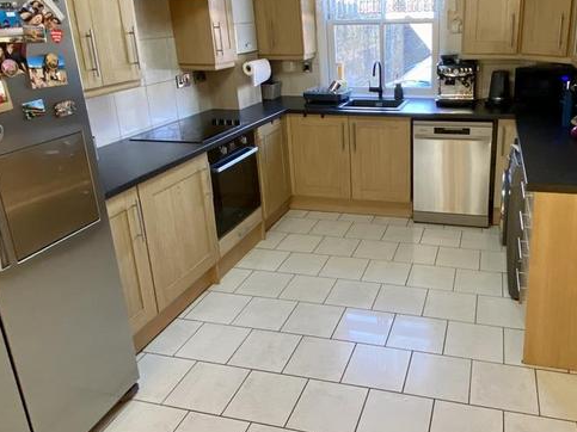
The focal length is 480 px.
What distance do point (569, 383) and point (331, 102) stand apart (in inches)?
103

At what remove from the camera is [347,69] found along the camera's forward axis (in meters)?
4.20

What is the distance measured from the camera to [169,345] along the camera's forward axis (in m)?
2.75

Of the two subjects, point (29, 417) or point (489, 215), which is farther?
point (489, 215)

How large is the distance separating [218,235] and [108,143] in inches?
33.2

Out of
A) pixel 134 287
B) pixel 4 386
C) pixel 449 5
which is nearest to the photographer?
pixel 4 386

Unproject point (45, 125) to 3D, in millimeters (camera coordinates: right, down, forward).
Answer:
(-793, -323, 1798)

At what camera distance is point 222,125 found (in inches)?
135

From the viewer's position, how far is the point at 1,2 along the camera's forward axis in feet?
5.36

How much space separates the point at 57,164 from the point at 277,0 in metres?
2.58

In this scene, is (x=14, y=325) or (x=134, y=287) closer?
(x=14, y=325)

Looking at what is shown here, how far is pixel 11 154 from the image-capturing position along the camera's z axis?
1708 mm

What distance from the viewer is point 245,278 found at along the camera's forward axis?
3.29 metres

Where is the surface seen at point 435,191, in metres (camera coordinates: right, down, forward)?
(1.16, -0.20, 3.59)

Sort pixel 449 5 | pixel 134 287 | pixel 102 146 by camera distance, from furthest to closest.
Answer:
pixel 449 5 → pixel 102 146 → pixel 134 287

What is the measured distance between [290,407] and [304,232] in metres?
1.78

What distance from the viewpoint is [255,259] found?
3.53 m

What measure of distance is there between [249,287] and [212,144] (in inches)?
36.0

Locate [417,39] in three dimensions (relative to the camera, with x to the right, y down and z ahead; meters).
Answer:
(1.11, -1.51, 3.86)

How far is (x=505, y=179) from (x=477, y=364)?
130 cm

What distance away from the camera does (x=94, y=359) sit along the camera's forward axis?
216 centimetres

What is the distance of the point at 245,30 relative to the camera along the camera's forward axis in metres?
3.76
